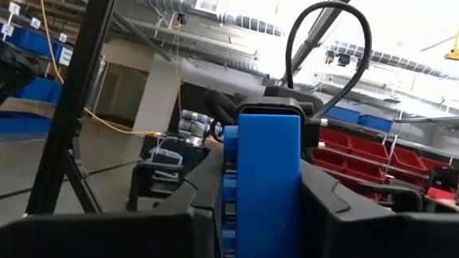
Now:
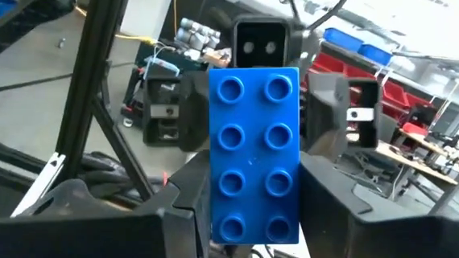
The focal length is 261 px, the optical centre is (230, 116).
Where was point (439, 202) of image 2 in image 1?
out of view
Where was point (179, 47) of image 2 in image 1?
[181, 136]
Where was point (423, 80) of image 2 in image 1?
[437, 144]
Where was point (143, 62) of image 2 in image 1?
[148, 153]
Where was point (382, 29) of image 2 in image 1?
[376, 100]
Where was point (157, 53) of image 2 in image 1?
[160, 143]
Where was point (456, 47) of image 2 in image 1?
[453, 107]
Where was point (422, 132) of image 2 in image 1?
[451, 196]
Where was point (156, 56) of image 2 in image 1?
[160, 147]
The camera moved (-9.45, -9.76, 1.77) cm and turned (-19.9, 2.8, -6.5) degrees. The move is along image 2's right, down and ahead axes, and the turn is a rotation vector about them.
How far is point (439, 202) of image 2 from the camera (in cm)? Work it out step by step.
Same point in image 1: out of view, so can't triangulate
Depth ≈ 298.0 cm
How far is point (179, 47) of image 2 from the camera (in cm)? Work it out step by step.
Same point in image 1: (181, 136)
Lens distortion: small
Without the rotation = (181, 136) rotated by (19.9, -2.8, 6.5) degrees = (169, 37)
Disparity in x = 169 - 179 = -10 px
Pixels from centre = 169 - 230 = -61 px
Depth = (focal length × move right - pixels from centre × move ahead) / disparity = (261 × (-9.45) - (-61) × 1.77) / (-10) = (-2466.45 - (-107.97)) / (-10) = -2358.48 / (-10) = 235.8 cm
